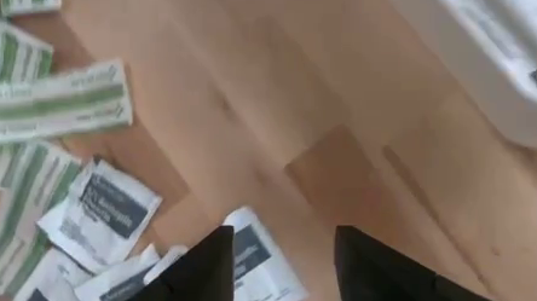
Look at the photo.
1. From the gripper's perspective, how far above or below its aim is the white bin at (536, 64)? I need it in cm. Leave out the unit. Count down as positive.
-4.6
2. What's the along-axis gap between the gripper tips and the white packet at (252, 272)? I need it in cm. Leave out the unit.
7.3
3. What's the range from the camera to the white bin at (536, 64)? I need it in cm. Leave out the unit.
11.1
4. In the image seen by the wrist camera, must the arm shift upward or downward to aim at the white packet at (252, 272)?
down
